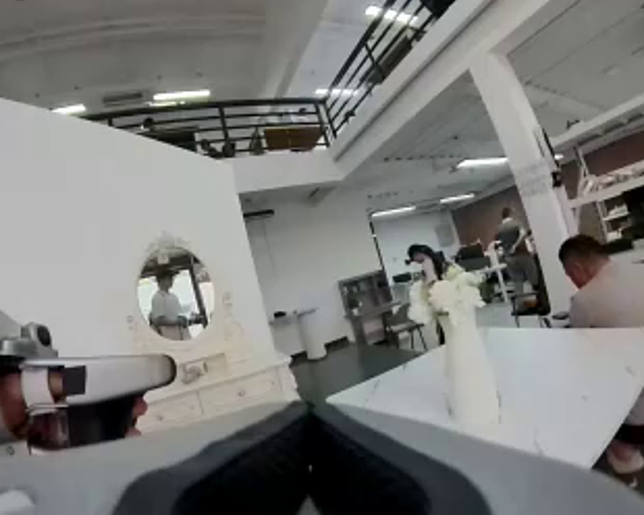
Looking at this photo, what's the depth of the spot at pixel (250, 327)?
About 1.96 metres.

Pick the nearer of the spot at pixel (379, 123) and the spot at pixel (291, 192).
The spot at pixel (379, 123).

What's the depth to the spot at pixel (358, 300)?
About 5.23 metres.

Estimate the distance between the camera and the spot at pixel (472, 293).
About 0.56 metres.

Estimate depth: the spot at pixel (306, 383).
About 3.63 metres.

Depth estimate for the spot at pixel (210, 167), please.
About 2.05 metres.

